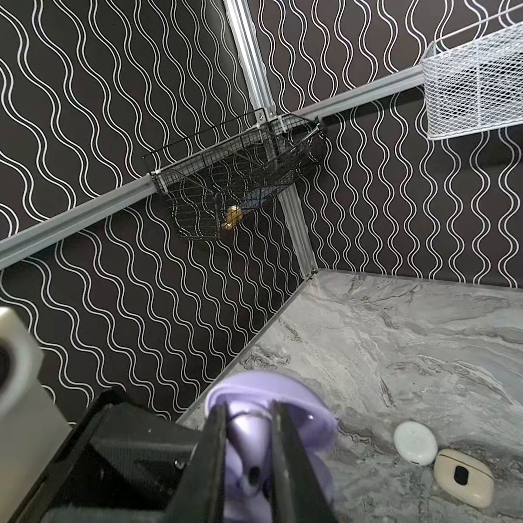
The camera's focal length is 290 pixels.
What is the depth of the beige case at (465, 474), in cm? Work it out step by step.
Physical span ≈ 4.5 cm
Opposite edges: (455, 497), (473, 458)
Span in pixels = √((473 - 455)² + (497 - 458)²) = 43 px
Distance = focal length × physical span / span in pixels = 290 × 4.5 / 43 = 30.3 cm
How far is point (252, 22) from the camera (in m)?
0.669
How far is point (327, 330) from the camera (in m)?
0.623
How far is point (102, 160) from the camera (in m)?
0.485
